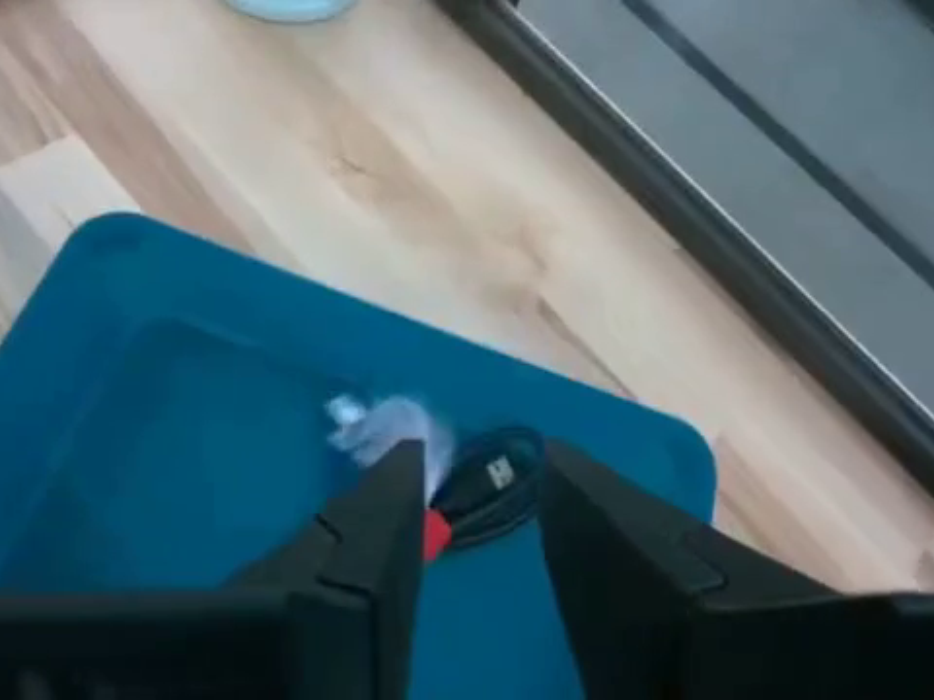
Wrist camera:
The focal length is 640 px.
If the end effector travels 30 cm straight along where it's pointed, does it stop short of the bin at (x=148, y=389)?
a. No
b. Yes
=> a
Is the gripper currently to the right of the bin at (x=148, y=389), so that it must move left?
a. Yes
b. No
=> a
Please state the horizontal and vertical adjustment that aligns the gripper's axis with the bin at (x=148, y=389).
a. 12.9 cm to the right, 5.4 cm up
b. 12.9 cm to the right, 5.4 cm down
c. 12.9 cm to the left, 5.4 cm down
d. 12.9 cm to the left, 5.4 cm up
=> c
